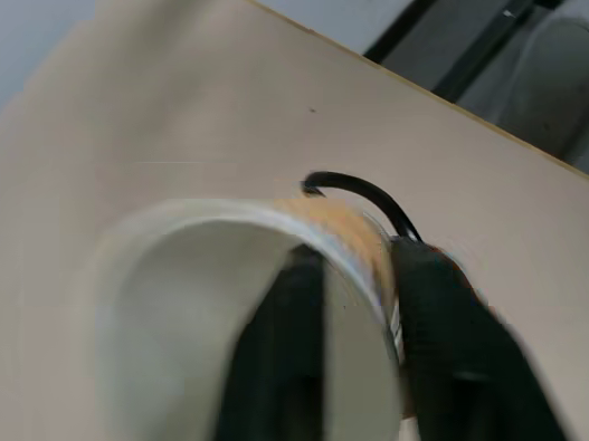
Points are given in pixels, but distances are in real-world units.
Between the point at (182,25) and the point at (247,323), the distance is 42.5 centimeters.
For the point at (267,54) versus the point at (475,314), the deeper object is the point at (267,54).
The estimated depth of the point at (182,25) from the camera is 42.9 centimeters.
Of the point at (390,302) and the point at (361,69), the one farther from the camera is the point at (361,69).
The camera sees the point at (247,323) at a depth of 7.3 centimeters.
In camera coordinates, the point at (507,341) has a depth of 6.4 centimeters.
